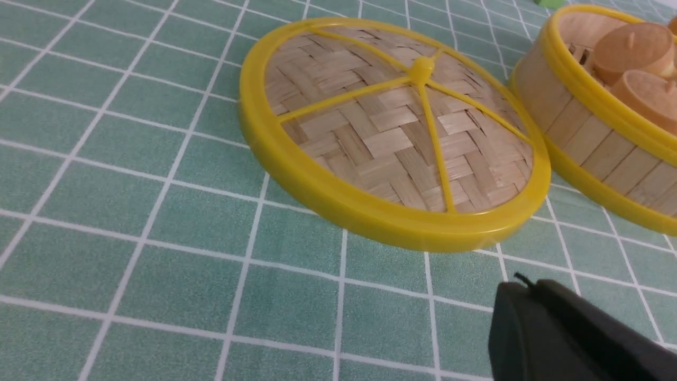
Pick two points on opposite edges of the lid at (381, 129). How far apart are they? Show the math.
Real size: about 20.1 cm
Edges: (243, 66), (540, 203)
Size in the image = sqrt((540 - 243)^2 + (203 - 66)^2) = 327 px
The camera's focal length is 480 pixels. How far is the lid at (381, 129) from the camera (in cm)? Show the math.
Distance = focal length * real size / size in the image = 480 * 20.1 / 327 = 29.5 cm
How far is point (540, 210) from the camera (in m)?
0.317
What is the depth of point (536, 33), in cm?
52.8
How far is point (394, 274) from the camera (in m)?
0.244
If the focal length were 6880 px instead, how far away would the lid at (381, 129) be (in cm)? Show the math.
Distance = focal length * real size / size in the image = 6880 * 20.1 / 327 = 422.9 cm
